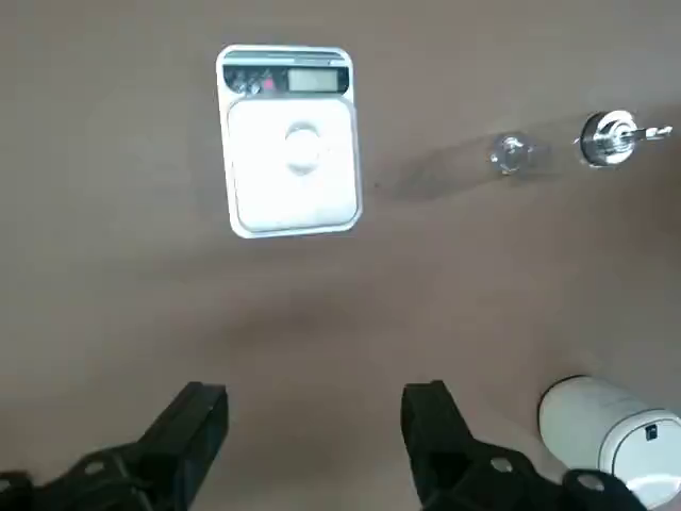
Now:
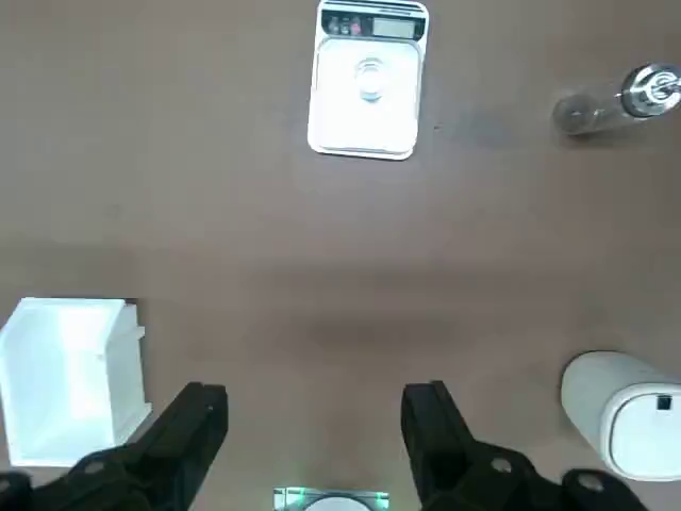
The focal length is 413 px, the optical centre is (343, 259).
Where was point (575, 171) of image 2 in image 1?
[519, 208]
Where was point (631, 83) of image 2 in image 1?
[593, 129]
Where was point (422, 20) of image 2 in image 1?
[345, 69]
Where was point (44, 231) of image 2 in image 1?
out of view
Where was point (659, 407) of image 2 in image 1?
[649, 437]
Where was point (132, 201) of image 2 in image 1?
out of view
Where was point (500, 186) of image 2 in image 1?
[453, 237]
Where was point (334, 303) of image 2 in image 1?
[298, 405]
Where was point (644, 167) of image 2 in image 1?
[576, 193]
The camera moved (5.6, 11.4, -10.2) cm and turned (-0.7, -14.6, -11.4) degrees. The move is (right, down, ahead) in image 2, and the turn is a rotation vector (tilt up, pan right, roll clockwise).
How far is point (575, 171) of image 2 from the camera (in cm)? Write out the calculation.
Same point in image 1: (519, 208)
Lens distortion: small
Corrected for the turn = (519, 208) rotated by (0.7, 14.6, 11.4) degrees = (671, 247)
Shift in x = 671 - 575 = 96 px
Pixels from centre = 671 - 343 = 328 px
Depth = (focal length × move right - pixels from centre × move ahead) / shift = (413 × 5.6 - 328 × (-10.2)) / 96 = (2312.8 - (-3345.6)) / 96 = 5658.4 / 96 = 58.9 cm
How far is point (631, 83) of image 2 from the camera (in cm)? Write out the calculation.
Same point in image 1: (593, 129)
Lens distortion: small
Corrected for the turn = (593, 129) rotated by (0.7, 14.6, 11.4) degrees = (798, 169)
Shift in x = 798 - 631 = 167 px
Pixels from centre = 798 - 343 = 455 px
Depth = (focal length × move right - pixels from centre × move ahead) / shift = (413 × 5.6 - 455 × (-10.2)) / 167 = (2312.8 - (-4641)) / 167 = 6953.8 / 167 = 41.6 cm
